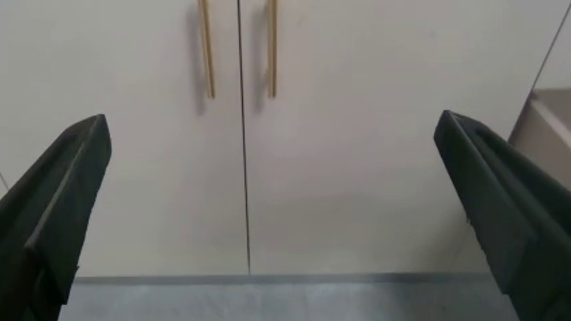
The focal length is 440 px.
Depth to pixel column 345, row 53, please. Answer in inches. Format: JSON -> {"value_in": 21.8}
Which sits closer to the camera, pixel column 366, row 168 or pixel column 59, row 108, in this frame? Format: JSON -> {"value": "pixel column 59, row 108"}
Is the camera more than 30 in away from pixel column 67, row 74? Format: JSON -> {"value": false}
How far does pixel column 59, row 108 sit from pixel column 345, row 53? Answer in inches. Format: JSON -> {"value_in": 15.5}
Distance of pixel column 358, row 63 from camera < 10 in? Format: JSON -> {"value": false}
how much farther is pixel column 376, row 261 compared to pixel column 143, row 215
Answer in inches. Format: JSON -> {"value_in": 5.3}
